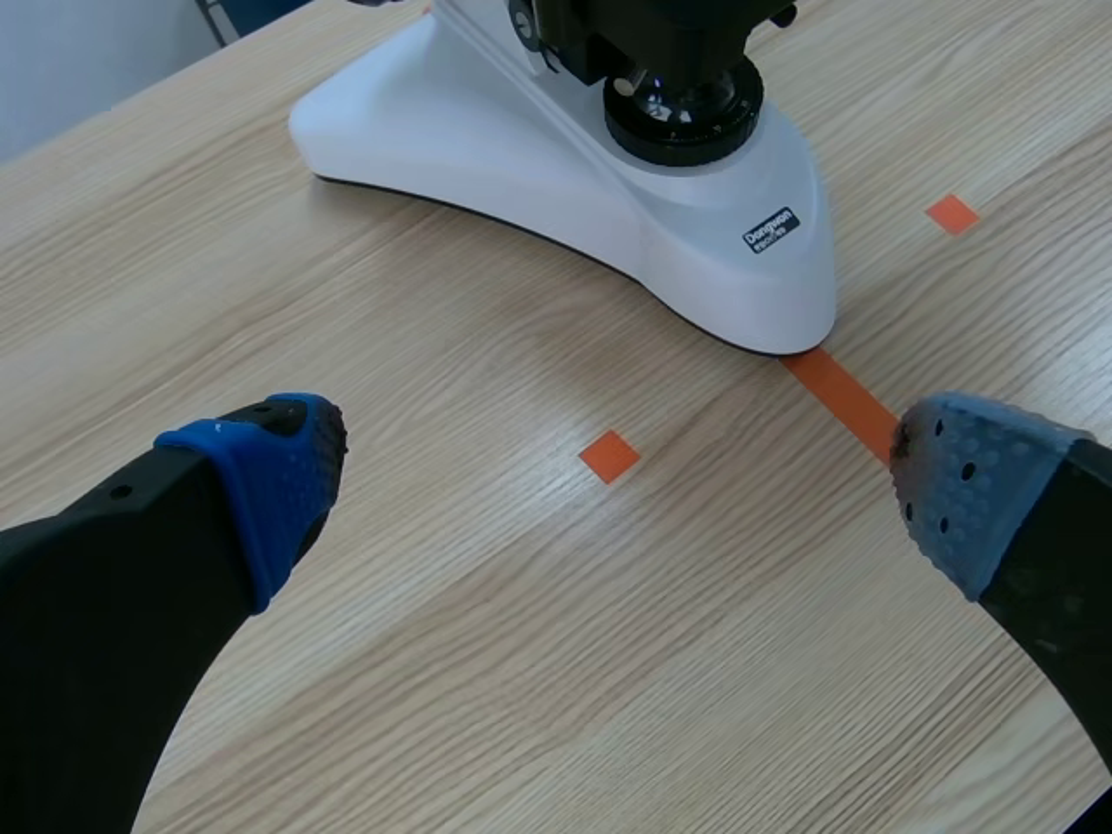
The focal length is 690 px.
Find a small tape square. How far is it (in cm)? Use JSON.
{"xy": [607, 456], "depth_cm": 30.1}
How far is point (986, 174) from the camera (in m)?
0.346
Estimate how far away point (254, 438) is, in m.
0.090
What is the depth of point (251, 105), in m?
0.422
